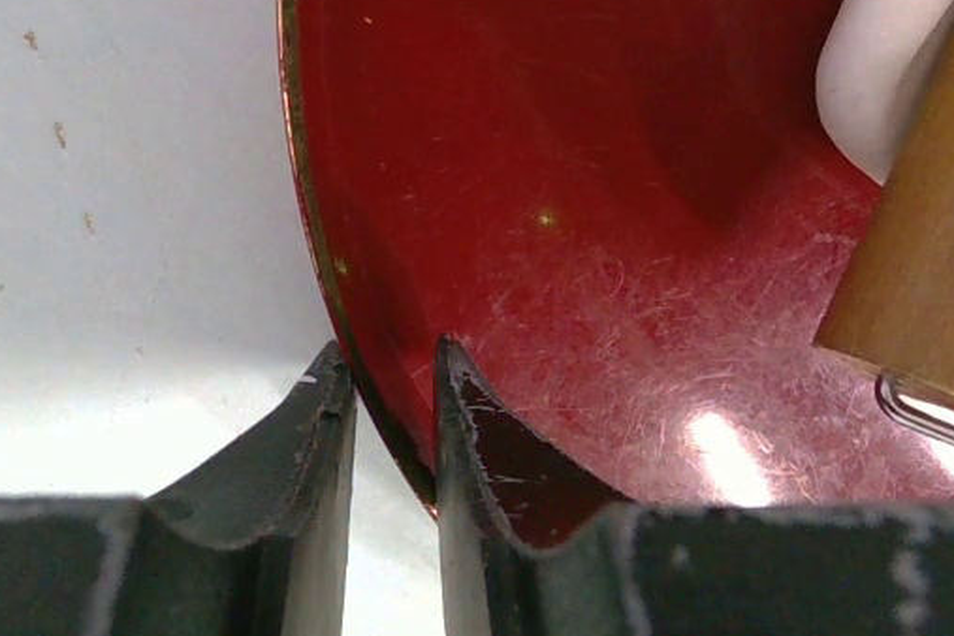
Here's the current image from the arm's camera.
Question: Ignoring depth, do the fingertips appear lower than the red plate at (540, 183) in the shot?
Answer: yes

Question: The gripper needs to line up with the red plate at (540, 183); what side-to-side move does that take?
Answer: right by 1.1 inches

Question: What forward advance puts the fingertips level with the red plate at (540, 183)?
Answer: 1.1 inches

